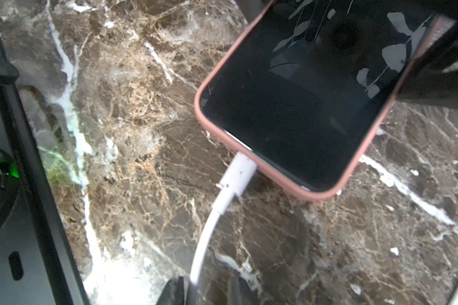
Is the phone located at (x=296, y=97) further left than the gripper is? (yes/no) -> no
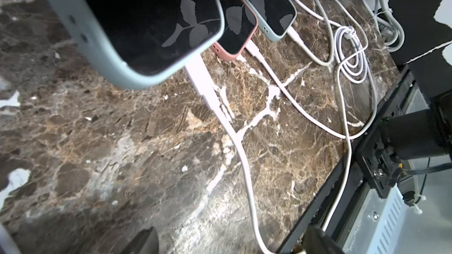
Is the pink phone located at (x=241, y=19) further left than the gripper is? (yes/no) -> no
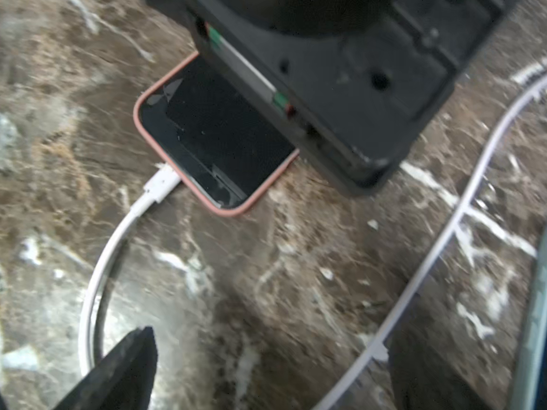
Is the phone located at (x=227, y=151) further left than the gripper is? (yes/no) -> yes
